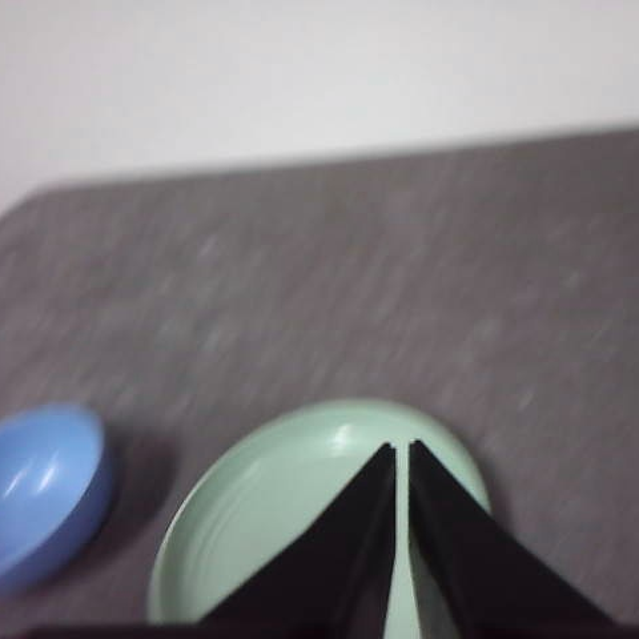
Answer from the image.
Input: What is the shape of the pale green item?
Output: The pale green item is round, with a raised rim.
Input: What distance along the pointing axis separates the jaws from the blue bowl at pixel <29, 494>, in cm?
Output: around 26.1 centimetres
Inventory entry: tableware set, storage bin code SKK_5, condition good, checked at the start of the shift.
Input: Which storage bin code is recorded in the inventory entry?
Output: SKK_5
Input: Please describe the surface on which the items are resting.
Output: The items rest on a dark greyish-brown surface with a mottled appearance.
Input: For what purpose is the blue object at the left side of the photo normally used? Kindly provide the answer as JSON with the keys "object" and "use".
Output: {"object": "bowl", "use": "holding or serving food"}
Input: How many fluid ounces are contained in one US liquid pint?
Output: 16 US fluid ounces
